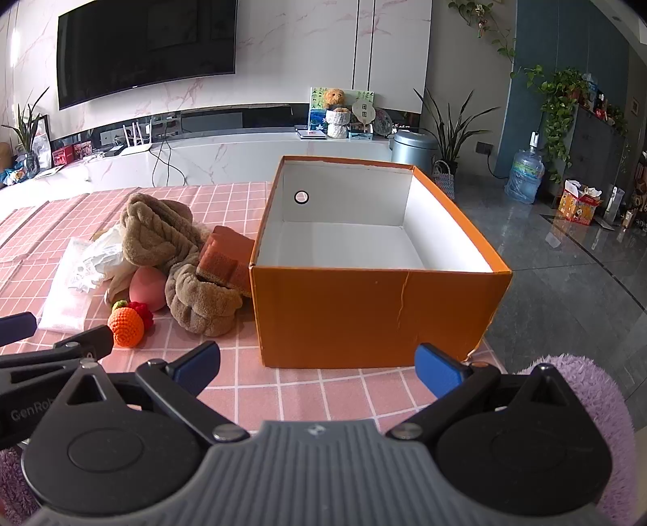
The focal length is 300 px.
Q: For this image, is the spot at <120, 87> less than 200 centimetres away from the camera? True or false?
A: True
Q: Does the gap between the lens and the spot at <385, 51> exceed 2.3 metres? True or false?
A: False
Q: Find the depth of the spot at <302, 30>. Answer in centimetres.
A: Looks like 129 centimetres.
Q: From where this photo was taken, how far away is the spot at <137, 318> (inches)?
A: The spot at <137, 318> sits about 10 inches away.
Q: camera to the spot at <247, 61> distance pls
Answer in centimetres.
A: It's roughly 136 centimetres from the lens.
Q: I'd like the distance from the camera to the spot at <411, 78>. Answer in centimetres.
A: The spot at <411, 78> sits about 153 centimetres away.
